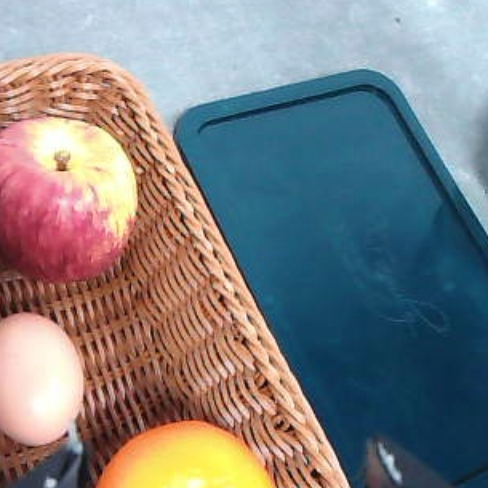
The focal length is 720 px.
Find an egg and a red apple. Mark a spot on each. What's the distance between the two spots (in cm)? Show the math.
Egg: at (29, 360), depth ≈ 30.8 cm
Red apple: at (58, 176), depth ≈ 31.3 cm
Difference in the image plane ≈ 8.0 cm
Depth difference = 31.3 − 30.8 = 0.5 cm
Straight-line distance = √(difference in the image plane² + depth difference²) = √(8.0² + 0.5²) = 8.0 cm
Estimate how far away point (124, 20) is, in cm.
46.8
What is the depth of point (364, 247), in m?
0.43
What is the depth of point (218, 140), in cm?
44.2
